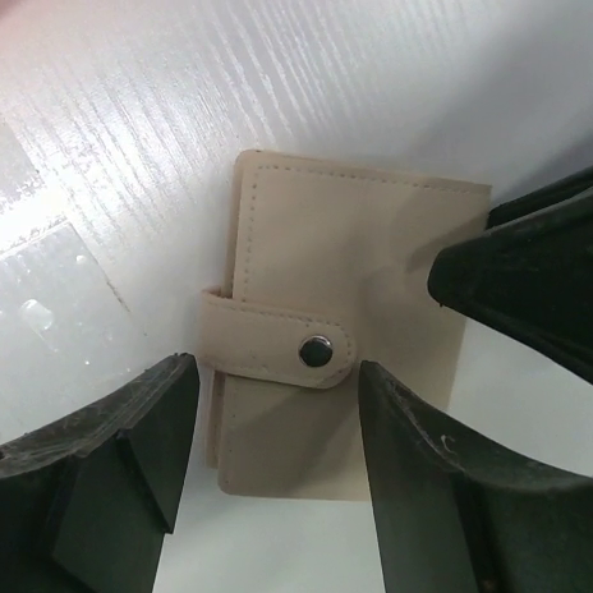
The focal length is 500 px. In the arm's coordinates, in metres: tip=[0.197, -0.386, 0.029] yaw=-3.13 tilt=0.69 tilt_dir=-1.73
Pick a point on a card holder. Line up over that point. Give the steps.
Card holder: pixel (335, 243)
Spot straight below the gripper: (273, 368)
Gap right in the image ~ 0.018 m
Gap up in the image ~ 0.037 m
Image right, in the arm's axes = (cos(yaw), sin(yaw)) = (cos(-3.13), sin(-3.13)) = (-1.000, -0.012)
Image up, in the arm's axes = (-sin(yaw), cos(yaw)) = (0.012, -1.000)
Move = gap right * image right + gap up * image up = 0.018 * (-1.000, -0.012) + 0.037 * (0.012, -1.000) = (-0.018, -0.037) m
Target = tip + move = (0.197, -0.386) + (-0.018, -0.037) = (0.179, -0.423) m
Distance to move = sqrt((-0.018)**2 + (-0.037)**2) = 0.041 m
Lined up to begin with (within 0.02 m)? 0.041 >= 0.02, so no
